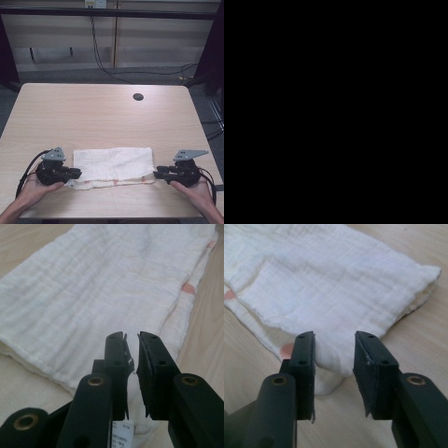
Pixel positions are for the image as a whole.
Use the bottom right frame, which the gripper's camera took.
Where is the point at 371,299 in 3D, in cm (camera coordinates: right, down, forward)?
(2.5, -2.6, 14.9)

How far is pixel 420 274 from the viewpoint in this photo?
15.3cm

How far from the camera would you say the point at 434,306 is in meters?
0.16

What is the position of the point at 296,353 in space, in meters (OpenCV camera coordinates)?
(-0.016, 0.007, 0.082)

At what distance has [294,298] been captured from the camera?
170mm

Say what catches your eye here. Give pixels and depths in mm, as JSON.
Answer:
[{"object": "cloth", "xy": [320, 275], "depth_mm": 176}]

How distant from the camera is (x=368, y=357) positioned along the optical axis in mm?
81

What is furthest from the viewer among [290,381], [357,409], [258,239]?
[258,239]

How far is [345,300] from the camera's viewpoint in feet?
0.51

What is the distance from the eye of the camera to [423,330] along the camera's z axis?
0.15m

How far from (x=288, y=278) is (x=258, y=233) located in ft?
0.29

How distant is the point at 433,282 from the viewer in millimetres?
153

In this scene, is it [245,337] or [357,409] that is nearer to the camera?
[357,409]

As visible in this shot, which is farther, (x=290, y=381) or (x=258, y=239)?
(x=258, y=239)

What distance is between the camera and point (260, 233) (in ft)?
0.72

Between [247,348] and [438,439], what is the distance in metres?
0.15

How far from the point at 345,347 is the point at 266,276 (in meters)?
0.12

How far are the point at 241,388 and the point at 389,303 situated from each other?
12.1 cm
